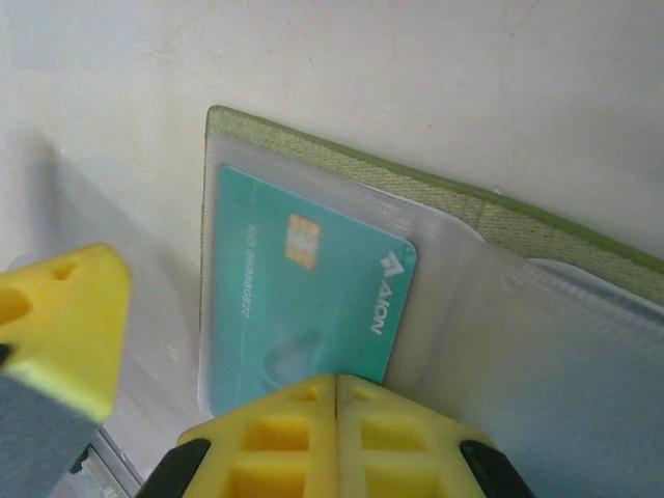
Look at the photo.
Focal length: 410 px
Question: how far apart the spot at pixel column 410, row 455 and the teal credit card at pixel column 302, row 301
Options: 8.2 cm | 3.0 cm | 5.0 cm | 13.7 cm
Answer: 5.0 cm

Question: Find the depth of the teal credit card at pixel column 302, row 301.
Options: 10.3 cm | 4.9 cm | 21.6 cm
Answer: 10.3 cm

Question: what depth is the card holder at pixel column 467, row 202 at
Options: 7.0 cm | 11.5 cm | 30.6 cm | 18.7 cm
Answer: 7.0 cm

